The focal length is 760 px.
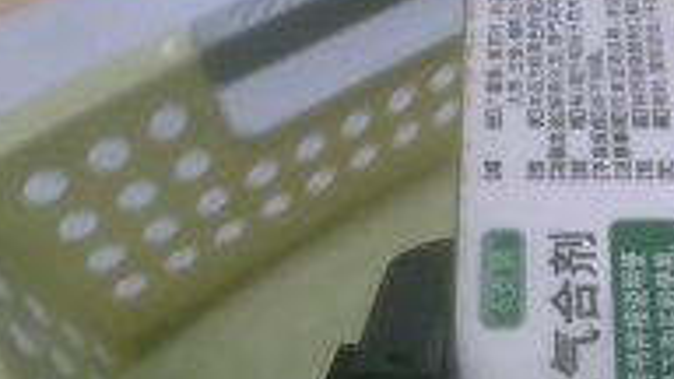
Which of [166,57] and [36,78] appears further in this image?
[36,78]

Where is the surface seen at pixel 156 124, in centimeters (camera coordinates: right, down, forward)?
(-4.0, -1.4, 19.0)

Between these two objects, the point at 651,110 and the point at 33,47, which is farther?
the point at 33,47

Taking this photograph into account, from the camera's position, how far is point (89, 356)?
19.8cm

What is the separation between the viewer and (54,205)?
18.9cm

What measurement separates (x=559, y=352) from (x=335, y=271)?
171 millimetres

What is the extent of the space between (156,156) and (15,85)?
0.127m

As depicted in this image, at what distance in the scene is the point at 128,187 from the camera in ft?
0.648

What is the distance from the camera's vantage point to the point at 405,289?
3.17 inches

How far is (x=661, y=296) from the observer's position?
71 millimetres

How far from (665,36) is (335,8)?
11.8cm

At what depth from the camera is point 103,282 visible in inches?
8.29

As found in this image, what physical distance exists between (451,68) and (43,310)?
125mm

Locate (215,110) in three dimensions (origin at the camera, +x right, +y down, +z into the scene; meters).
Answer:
(-0.028, -0.019, 0.197)

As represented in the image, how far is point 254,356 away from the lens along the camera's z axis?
227 millimetres

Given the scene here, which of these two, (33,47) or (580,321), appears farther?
(33,47)

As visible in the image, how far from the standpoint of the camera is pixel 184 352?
0.231 meters
